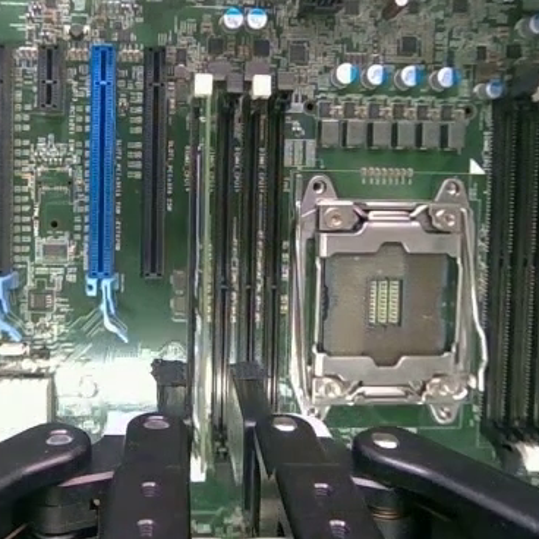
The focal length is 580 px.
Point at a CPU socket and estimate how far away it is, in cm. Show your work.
Position in the image: (385, 325)
Edge pixels: (387, 403), (391, 201)
Size in pixels = √((391 - 387)² + (403 - 201)²) = 202 px
Actual size ≈ 8.4 cm
Distance = focal length · actual size / size in pixels = 580 · 8.4 / 202 = 24.1 cm
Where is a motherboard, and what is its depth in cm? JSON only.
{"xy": [154, 170], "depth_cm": 23.3}
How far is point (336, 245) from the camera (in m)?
0.231
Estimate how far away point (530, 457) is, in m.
0.229
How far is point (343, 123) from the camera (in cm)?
23.5
